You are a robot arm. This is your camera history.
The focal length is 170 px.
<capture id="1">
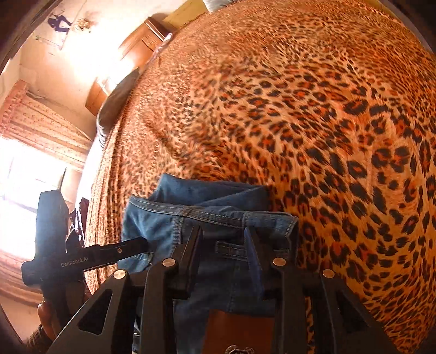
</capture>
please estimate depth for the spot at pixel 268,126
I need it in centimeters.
22.3 centimetres
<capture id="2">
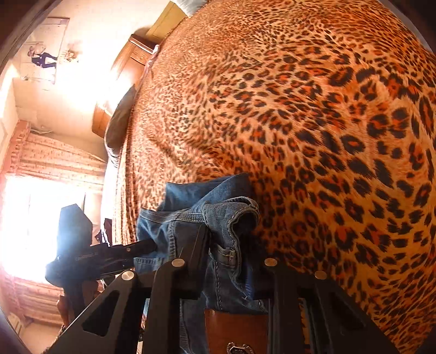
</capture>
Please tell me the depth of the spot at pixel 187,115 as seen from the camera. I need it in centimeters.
29.7 centimetres
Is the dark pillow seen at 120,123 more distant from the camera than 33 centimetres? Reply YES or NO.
YES
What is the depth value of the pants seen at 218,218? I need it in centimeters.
10.8 centimetres
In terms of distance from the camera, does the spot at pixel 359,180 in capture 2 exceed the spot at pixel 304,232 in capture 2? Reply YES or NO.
NO
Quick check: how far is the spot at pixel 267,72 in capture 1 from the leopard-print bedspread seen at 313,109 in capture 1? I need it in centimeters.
13.5 centimetres
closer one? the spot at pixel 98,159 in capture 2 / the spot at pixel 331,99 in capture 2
The spot at pixel 331,99 in capture 2
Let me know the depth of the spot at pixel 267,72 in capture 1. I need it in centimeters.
25.6 centimetres
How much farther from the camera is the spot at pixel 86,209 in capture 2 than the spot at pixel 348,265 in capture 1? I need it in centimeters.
199.4 centimetres
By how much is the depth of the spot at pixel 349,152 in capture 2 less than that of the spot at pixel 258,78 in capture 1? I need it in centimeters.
16.4 centimetres
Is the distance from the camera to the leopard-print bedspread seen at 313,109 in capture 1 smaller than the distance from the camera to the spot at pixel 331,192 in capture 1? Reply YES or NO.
NO
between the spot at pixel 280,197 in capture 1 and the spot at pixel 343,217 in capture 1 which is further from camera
The spot at pixel 280,197 in capture 1
